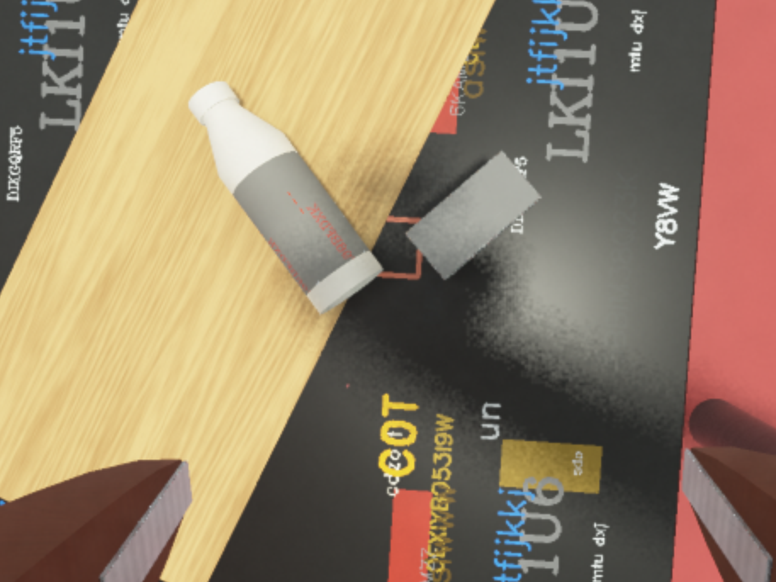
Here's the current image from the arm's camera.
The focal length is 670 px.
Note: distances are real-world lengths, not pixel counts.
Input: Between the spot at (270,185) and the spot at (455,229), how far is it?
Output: roughly 13.0 cm
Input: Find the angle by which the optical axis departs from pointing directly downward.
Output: roughly 8°
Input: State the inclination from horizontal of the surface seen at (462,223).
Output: roughly 0°
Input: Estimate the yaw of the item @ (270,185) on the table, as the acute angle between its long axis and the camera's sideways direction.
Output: roughly 54°
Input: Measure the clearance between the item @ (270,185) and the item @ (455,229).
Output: roughly 3.0 cm
